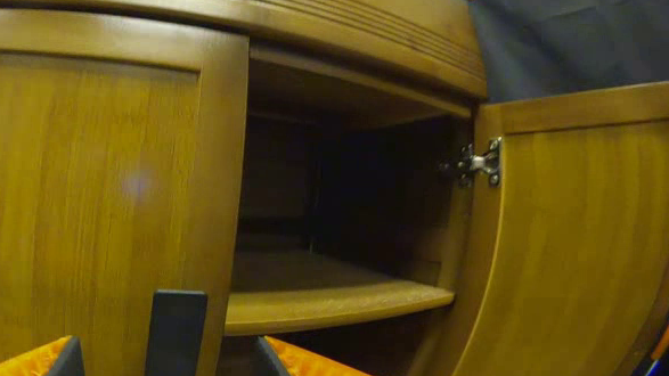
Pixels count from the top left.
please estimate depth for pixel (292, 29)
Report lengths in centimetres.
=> 24.0cm
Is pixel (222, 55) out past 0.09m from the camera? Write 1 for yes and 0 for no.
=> 1
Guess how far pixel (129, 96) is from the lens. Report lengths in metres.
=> 0.171m
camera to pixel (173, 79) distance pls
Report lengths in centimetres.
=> 18.6cm
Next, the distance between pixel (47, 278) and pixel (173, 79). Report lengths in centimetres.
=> 15.2cm
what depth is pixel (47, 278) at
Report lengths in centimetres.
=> 14.7cm
